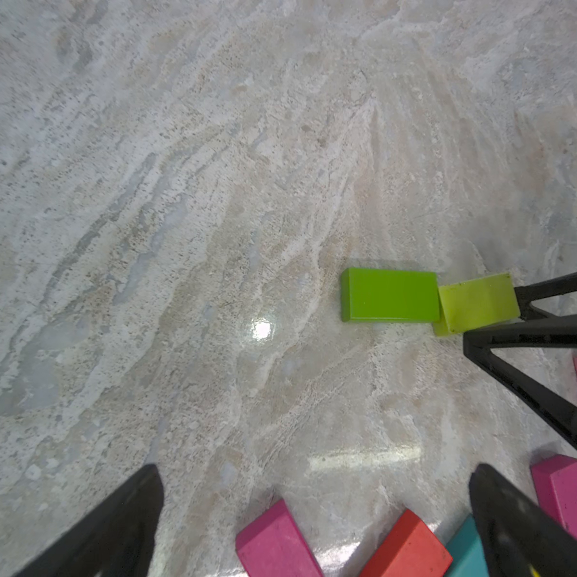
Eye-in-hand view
[request] fingertips—the magenta block at x=275, y=544 distance? [cm]
[reply] 9 cm.
[request] how far forward must the claw go to be level with the red block at x=405, y=549
[cm]
[reply] 3 cm.
[request] The red block at x=405, y=549: lateral and vertical shift needed to align the TCP? [cm]
[reply] Right: 5 cm, then down: 11 cm.
[request] From the tips of the fingers, how far forward along the approach axis is the lime block at x=477, y=306? [cm]
[reply] 12 cm.
[request] Tell me the sideways distance I'd have to cover to line up with the green block at x=388, y=301. [cm]
[reply] Right: 4 cm.
[request] Report the distance the green block at x=388, y=301 lies ahead of the fingertips along the gripper's heading. [cm]
[reply] 11 cm.
